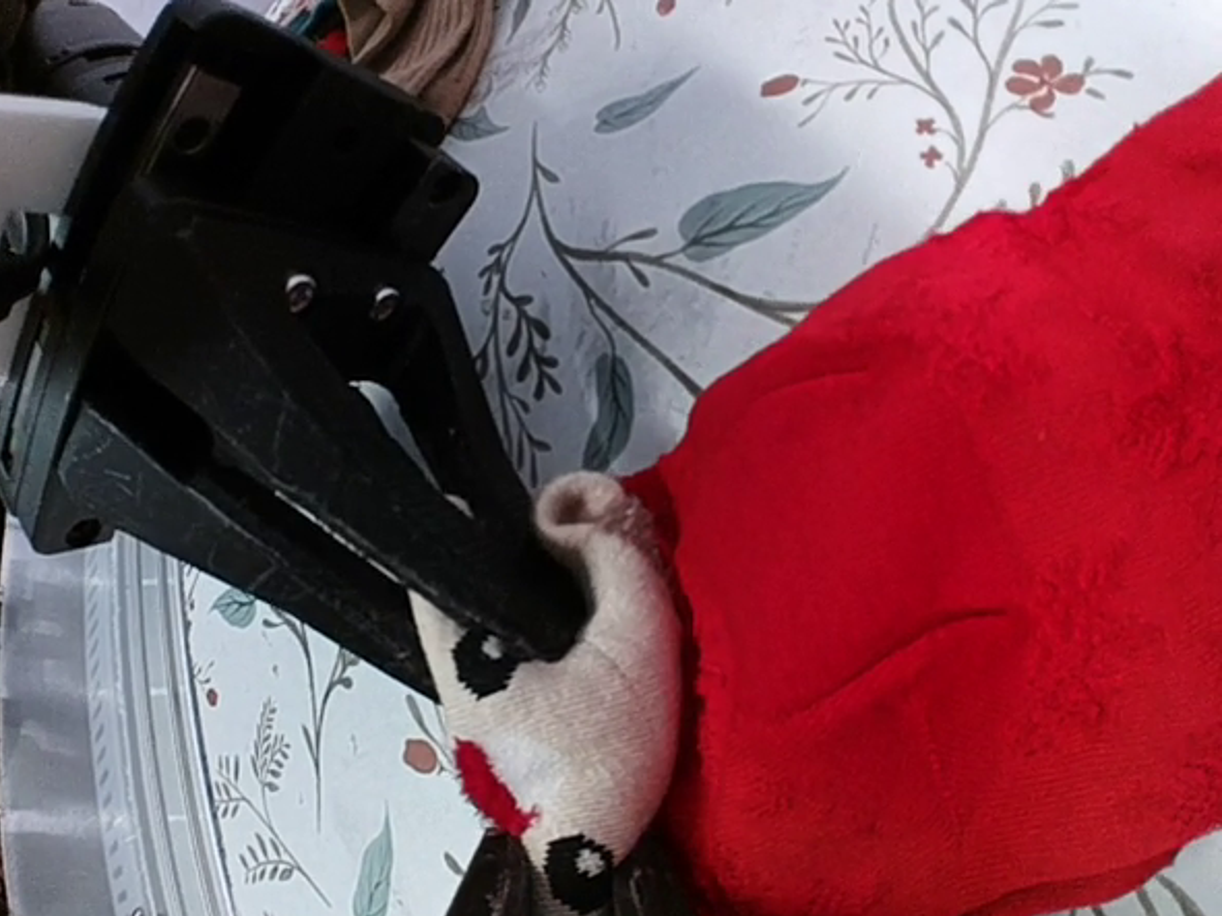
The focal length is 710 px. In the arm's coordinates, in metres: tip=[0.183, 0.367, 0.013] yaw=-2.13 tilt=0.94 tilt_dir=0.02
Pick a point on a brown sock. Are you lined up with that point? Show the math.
Brown sock: at (424, 46)
Spot straight below the gripper: (572, 851)
Offset right in the image ≈ -0.055 m
Offset up in the image ≈ 0.217 m
Image right, in the arm's axes = (cos(yaw), sin(yaw)) = (cos(-2.13), sin(-2.13)) = (-0.531, -0.848)
Image up, in the arm's axes = (-sin(yaw), cos(yaw)) = (0.848, -0.531)
Move = offset right × image right + offset up × image up = -0.055 × (-0.531, -0.848) + 0.217 × (0.848, -0.531) = (0.213, -0.069) m
New position = tip + move = (0.183, 0.367) + (0.213, -0.069) = (0.396, 0.298) m
Length of the move = √(0.213² + (-0.069)²) = 0.224 m
Lined up (within 0.02 m)? 0.224 ≥ 0.02, so no
